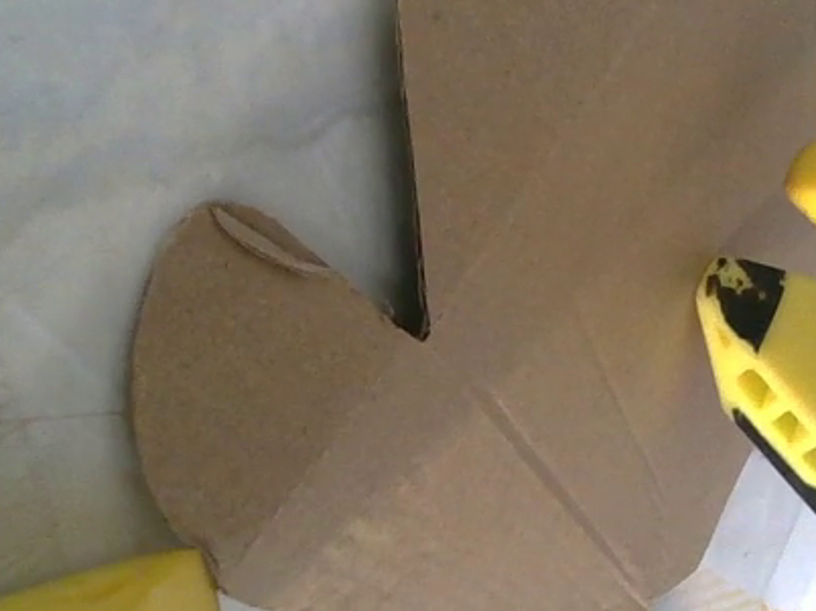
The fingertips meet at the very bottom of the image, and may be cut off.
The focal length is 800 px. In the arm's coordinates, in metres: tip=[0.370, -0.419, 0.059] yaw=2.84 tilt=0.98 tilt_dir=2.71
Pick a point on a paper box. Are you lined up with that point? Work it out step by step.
Paper box: pixel (547, 311)
Spot straight below the gripper: (318, 476)
Offset right in the picture ≈ 0.054 m
Offset up in the picture ≈ -0.002 m
Picture right, in the arm's axes = (cos(yaw), sin(yaw)) = (cos(2.84), sin(2.84)) = (-0.955, 0.297)
Picture up, in the arm's axes = (-sin(yaw), cos(yaw)) = (-0.297, -0.955)
Move = offset right * picture right + offset up * picture up = 0.054 * (-0.955, 0.297) + (-0.002) * (-0.297, -0.955) = (-0.051, 0.018) m
New position = tip + move = (0.370, -0.419) + (-0.051, 0.018) = (0.319, -0.401) m
Length of the move = sqrt((-0.051)^2 + 0.018^2) = 0.054 m
Lined up (within 0.02 m)? 0.054 >= 0.02, so no
